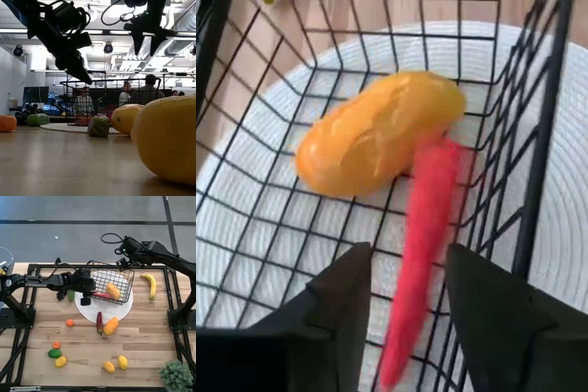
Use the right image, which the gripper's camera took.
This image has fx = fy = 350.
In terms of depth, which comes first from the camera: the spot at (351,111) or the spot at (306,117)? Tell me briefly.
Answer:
Pretty sure it's the spot at (351,111).
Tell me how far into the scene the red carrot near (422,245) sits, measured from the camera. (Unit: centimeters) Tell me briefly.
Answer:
I'd say 21.4 cm.
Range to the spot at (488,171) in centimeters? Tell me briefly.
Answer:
23.1 cm or so.
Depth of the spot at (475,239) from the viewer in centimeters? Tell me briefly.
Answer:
Somewhere near 21.7 cm.
